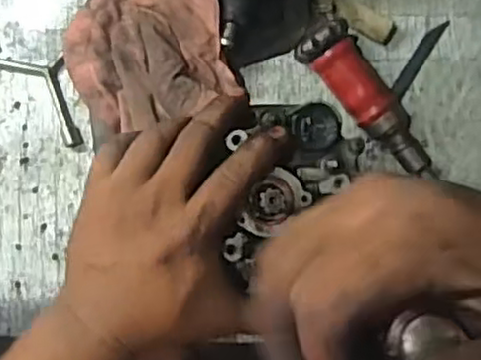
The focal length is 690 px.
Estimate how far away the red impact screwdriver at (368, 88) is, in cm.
57.1
